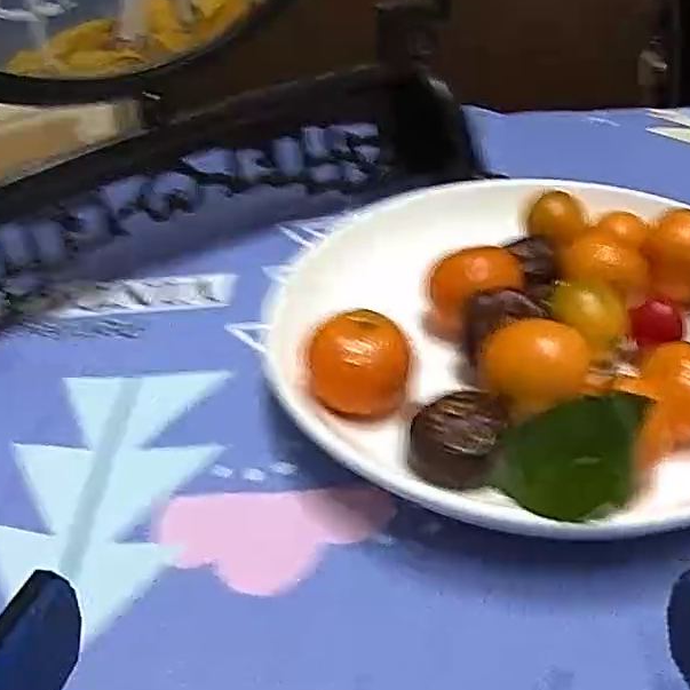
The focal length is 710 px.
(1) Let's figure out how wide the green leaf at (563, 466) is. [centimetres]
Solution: About 4.0 centimeters
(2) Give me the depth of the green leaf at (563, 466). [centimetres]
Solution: About 19.7 centimeters
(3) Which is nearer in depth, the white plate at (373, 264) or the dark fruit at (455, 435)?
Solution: The dark fruit
